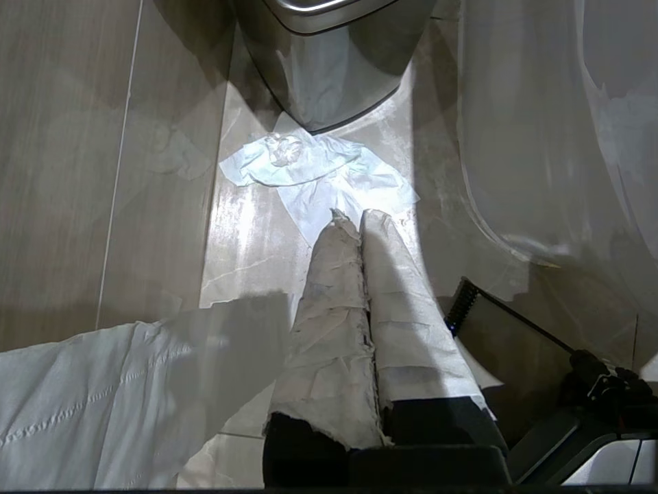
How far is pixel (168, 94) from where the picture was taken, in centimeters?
42.4 cm

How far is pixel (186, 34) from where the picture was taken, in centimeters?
45.4 cm

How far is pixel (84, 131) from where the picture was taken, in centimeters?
29.5 cm

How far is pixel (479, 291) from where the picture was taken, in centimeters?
64.2 cm

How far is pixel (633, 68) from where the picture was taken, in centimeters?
24.4 cm

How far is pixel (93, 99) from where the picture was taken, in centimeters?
29.9 cm

